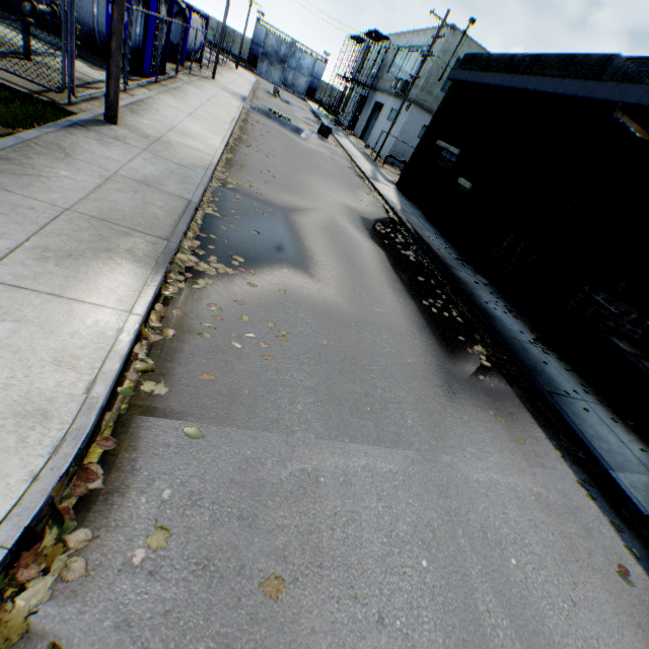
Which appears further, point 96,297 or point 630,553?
point 630,553

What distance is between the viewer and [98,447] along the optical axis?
8.94 ft

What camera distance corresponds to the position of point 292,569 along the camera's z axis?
2.66 metres

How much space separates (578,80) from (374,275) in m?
8.17

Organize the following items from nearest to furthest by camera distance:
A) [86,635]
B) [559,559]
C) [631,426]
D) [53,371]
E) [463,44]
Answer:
[86,635] < [53,371] < [559,559] < [631,426] < [463,44]

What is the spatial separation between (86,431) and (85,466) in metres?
0.27

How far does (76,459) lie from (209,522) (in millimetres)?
1129

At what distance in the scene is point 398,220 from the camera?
14.2 meters

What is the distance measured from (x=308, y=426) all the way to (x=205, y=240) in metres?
4.05

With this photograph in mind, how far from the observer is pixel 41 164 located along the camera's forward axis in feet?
17.1

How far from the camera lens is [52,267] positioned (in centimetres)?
371

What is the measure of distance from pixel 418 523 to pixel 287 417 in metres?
1.81

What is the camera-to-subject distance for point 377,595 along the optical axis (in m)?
2.78

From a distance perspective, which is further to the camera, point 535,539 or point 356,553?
point 535,539

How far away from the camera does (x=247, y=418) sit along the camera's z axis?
3553 millimetres

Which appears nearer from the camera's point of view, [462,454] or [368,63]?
[462,454]

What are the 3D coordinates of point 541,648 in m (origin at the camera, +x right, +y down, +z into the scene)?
(2.03, 3.03, 3.04)

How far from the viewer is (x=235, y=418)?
11.4 feet

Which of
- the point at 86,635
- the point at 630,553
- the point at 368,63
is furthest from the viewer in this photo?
the point at 368,63

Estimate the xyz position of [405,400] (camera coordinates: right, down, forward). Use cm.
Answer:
(124, 116, 498)

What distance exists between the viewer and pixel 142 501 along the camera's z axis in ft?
8.44

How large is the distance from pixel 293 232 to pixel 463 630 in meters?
7.54

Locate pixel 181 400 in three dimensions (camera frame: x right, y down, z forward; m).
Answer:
(-1.49, 0.79, 3.38)
